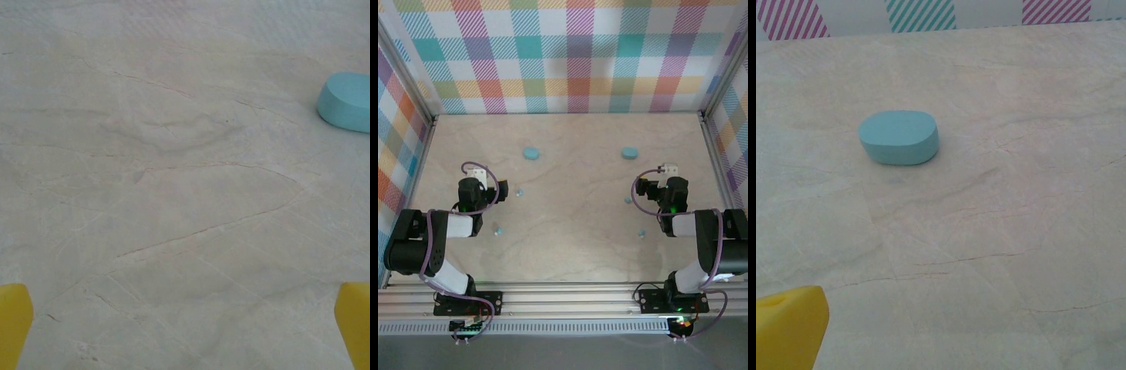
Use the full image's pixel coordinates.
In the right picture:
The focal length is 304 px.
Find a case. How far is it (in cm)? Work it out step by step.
Pixel: (898, 137)
Opposite edges: (859, 137), (938, 137)
Apparent size = 938 - 859 = 79 px
Actual size ≈ 5.7 cm
Distance = focal length * actual size / apparent size = 304 * 5.7 / 79 = 21.9 cm
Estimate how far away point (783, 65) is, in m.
0.352
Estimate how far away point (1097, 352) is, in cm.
14.3
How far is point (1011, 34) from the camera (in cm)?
36.6
